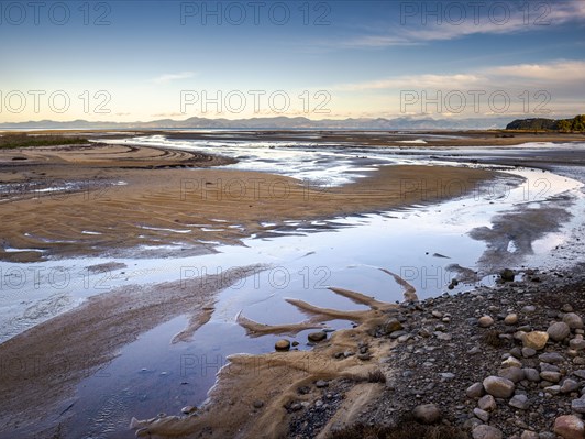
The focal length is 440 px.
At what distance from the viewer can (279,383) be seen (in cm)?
476

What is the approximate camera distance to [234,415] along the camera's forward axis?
4.32m

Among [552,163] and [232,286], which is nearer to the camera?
[232,286]

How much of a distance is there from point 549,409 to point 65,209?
43.0ft

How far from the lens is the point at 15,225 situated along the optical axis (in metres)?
11.3

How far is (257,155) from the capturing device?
37.7 m

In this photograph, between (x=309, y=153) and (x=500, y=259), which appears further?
(x=309, y=153)

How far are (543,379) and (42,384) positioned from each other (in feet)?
16.7

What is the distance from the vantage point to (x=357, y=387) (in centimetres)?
446

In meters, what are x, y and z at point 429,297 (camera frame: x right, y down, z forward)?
(2.19, 1.25, 7.12)

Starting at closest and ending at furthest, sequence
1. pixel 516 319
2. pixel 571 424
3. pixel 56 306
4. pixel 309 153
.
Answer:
pixel 571 424, pixel 516 319, pixel 56 306, pixel 309 153

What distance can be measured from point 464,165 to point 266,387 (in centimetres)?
2676

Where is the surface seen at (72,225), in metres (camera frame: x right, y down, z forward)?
(-5.77, 0.14, 11.56)

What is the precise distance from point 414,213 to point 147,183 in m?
11.2

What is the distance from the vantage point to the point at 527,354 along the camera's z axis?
454 cm

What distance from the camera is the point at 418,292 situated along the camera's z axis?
24.5ft

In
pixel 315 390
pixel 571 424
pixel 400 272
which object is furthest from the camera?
pixel 400 272

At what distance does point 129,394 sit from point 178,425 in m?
0.85

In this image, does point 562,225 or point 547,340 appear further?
point 562,225

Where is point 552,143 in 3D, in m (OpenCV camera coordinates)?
(34.03, -9.94, 58.44)

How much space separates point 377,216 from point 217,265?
652 cm

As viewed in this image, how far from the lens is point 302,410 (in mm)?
4255

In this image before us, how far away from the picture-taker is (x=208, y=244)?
10.3 metres
